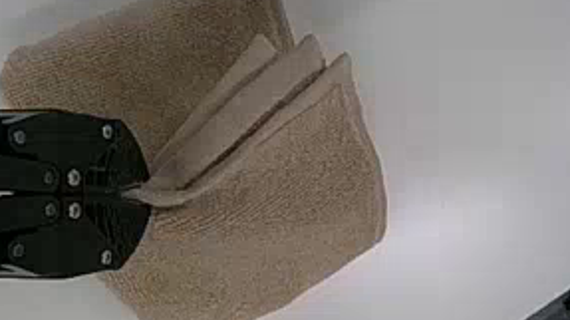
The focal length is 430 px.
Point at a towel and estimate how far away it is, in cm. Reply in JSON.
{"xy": [237, 108], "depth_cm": 26.6}
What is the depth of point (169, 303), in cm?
28.9
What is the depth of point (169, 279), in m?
0.283
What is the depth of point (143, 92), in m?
0.260
